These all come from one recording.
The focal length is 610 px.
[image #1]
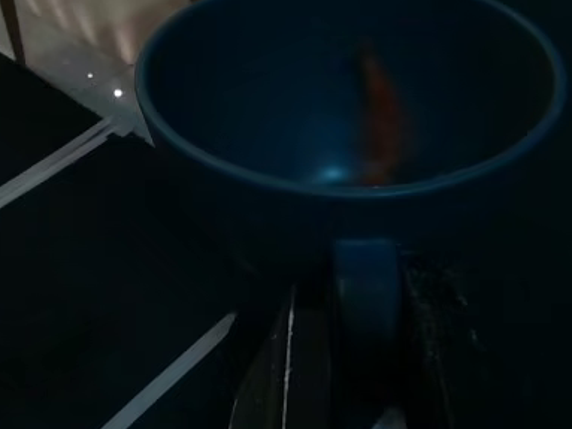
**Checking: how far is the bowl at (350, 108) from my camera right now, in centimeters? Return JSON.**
{"estimate_cm": 18.0}

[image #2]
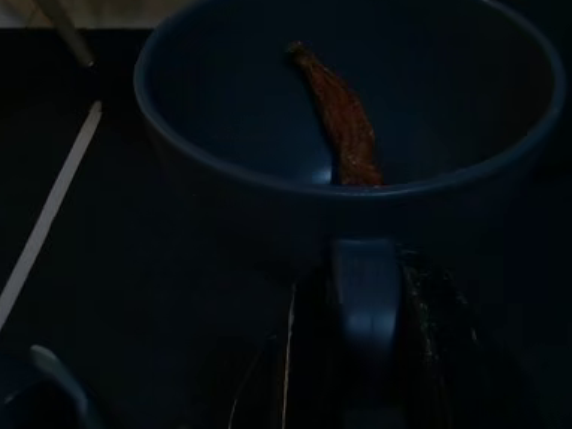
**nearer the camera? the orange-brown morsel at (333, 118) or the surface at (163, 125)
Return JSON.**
{"estimate": "surface at (163, 125)"}

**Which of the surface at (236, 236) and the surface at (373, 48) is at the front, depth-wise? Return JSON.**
{"estimate": "surface at (236, 236)"}

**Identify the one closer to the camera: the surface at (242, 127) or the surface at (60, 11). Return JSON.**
{"estimate": "surface at (242, 127)"}

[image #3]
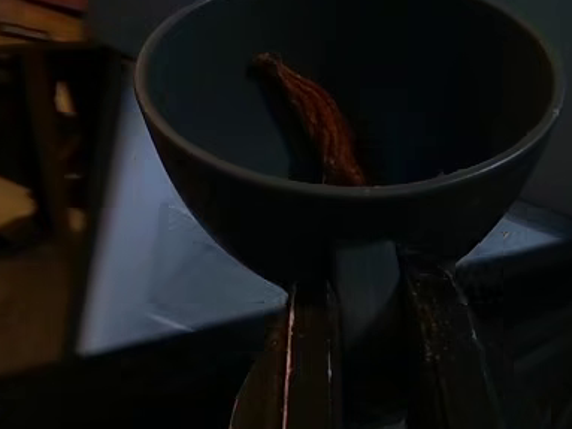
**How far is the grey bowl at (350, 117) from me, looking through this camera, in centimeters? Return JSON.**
{"estimate_cm": 18.2}

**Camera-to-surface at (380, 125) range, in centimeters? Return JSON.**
{"estimate_cm": 18.2}

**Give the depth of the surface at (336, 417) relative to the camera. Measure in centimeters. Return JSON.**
{"estimate_cm": 7.0}

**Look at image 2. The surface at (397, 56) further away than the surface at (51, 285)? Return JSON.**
{"estimate": false}

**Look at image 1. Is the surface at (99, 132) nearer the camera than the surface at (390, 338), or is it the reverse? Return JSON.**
{"estimate": "surface at (390, 338)"}

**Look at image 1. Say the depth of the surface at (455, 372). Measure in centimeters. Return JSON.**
{"estimate_cm": 7.6}

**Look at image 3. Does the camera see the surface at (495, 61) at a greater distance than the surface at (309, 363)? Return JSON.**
{"estimate": true}

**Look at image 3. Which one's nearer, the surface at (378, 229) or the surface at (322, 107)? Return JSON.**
{"estimate": "surface at (378, 229)"}

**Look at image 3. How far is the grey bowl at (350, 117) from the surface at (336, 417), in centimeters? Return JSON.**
{"estimate_cm": 12.5}

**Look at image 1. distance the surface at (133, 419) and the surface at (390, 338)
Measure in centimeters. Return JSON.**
{"estimate_cm": 89.1}

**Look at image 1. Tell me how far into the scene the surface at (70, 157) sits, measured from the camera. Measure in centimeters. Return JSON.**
{"estimate_cm": 133.7}

